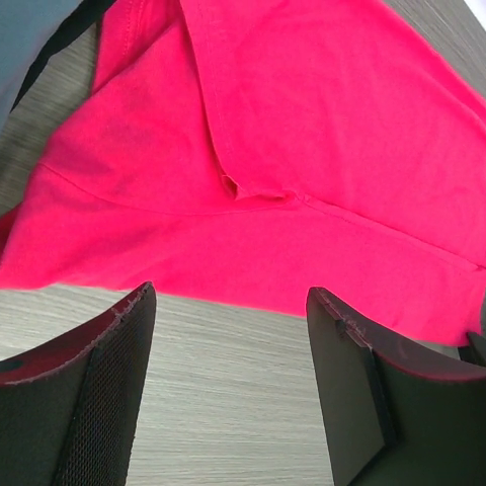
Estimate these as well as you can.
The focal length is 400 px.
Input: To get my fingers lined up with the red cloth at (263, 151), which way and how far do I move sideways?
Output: 2.2 centimeters right
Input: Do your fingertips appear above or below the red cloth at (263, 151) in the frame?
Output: below
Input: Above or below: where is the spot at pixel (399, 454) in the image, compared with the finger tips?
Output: below
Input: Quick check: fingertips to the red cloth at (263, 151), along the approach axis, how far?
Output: 19.3 centimeters
